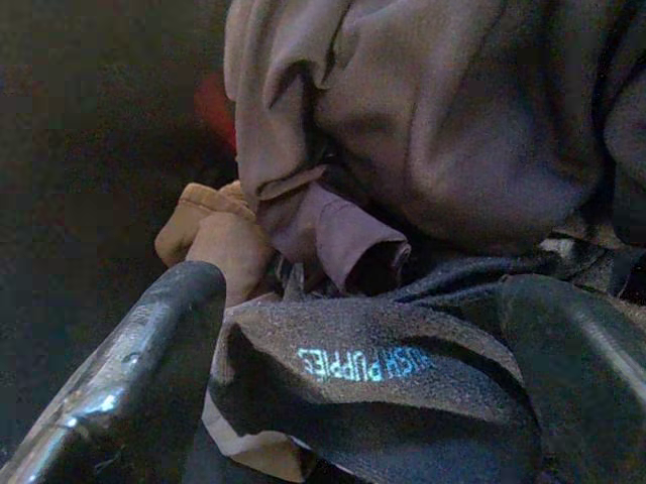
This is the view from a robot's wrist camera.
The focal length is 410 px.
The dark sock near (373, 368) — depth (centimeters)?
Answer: It's 11.7 cm away.
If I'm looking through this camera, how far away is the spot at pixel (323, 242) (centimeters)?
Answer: Somewhere near 16.6 cm.
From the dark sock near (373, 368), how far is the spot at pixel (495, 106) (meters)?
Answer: Roughly 0.082 m.
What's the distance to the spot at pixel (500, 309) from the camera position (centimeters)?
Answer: It's roughly 10.0 cm from the lens.
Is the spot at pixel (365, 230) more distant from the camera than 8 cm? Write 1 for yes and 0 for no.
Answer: 1
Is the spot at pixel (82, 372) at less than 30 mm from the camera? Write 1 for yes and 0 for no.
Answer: 0
